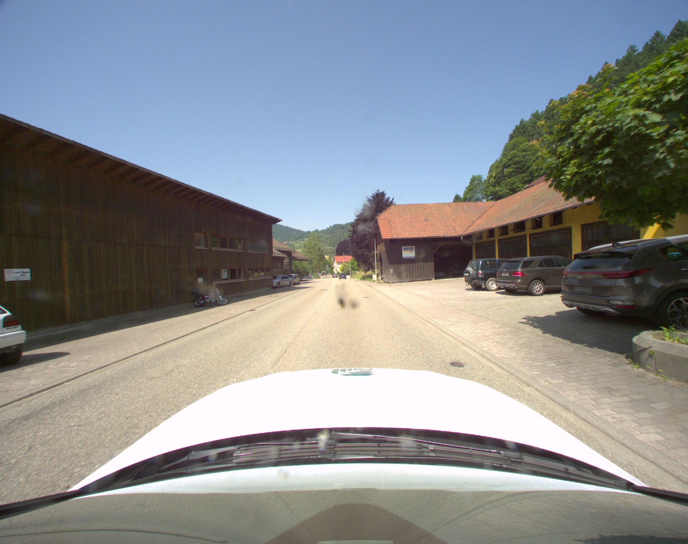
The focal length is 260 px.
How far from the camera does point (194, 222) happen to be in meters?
16.5

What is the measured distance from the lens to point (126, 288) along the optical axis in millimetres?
12281

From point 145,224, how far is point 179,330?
8682 mm

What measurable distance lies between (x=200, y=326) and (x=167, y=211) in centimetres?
980

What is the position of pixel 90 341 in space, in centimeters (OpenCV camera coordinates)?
(-698, 189, 696)

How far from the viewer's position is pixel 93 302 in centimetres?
1092

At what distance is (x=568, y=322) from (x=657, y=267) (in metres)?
1.82

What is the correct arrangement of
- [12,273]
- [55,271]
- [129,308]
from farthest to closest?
[129,308] → [55,271] → [12,273]

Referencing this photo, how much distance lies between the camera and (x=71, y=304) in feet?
33.4

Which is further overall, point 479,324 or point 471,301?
point 471,301

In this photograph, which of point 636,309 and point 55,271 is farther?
point 55,271

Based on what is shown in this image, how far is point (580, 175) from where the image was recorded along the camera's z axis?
11.1 feet

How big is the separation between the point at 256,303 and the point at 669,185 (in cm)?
1487

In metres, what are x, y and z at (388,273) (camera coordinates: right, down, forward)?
(4.19, 0.31, 27.18)

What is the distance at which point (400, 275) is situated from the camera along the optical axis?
88.3 feet

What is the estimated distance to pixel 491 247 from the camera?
78.3 feet

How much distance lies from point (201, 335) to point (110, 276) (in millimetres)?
8202

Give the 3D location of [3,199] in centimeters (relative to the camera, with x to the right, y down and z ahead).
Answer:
(-1141, -231, 849)

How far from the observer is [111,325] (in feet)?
36.0

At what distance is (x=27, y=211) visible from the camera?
9027 mm

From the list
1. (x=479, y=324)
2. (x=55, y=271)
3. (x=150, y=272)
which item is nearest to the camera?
(x=479, y=324)

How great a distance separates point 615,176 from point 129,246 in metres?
16.7
